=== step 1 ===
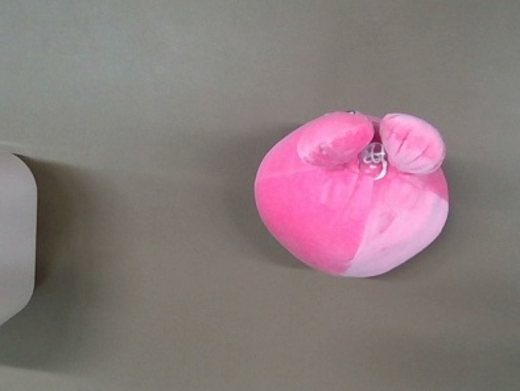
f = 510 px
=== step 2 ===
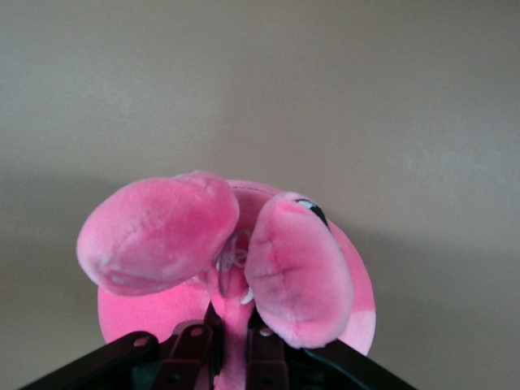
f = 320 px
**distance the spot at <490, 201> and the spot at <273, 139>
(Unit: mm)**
196 millimetres

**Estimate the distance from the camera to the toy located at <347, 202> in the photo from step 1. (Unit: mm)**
418 millimetres

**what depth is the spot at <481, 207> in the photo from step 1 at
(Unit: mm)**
544 millimetres

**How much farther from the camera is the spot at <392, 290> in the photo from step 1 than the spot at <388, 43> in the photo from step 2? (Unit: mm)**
306 millimetres

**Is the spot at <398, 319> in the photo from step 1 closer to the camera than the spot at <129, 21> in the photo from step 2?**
No

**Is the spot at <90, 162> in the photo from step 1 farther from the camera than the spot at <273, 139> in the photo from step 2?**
Yes

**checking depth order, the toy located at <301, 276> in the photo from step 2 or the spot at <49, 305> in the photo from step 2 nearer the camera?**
The toy located at <301, 276> in the photo from step 2

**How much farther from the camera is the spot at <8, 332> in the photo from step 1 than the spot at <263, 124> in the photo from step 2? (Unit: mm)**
370 millimetres

